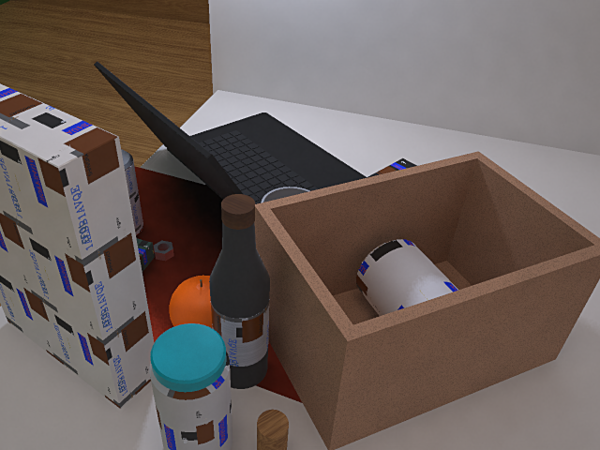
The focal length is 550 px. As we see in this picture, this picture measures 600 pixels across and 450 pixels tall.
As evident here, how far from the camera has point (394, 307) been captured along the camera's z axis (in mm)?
624

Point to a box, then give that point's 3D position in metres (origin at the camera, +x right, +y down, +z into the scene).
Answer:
(49,226), at (-0.208, 0.001, 0.443)

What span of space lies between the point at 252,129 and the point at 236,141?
0.174 ft

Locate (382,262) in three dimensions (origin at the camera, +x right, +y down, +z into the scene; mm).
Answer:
(96, 45, 654)

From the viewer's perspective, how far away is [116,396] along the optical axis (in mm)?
558

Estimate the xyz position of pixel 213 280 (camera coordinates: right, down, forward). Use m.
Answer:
(-0.084, 0.054, 0.525)

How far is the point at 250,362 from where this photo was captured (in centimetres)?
57.7

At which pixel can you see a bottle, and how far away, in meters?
(241, 294), 0.514 meters

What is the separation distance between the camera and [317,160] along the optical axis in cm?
96.0

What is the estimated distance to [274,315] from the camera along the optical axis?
0.613 meters

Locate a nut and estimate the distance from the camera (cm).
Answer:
(166, 248), 77.1 cm

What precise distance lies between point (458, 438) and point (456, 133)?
66.2 cm

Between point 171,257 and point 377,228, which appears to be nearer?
point 377,228

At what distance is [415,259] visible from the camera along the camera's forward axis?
0.649 metres

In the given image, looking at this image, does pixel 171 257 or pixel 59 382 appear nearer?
pixel 59 382

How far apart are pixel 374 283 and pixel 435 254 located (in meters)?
0.151

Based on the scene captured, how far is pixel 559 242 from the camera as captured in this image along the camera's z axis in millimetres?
601

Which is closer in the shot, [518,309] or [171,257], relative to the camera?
[518,309]

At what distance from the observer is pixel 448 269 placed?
2.532 ft

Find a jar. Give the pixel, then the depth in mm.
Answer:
(192, 388), 441 mm

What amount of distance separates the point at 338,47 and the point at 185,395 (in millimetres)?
801
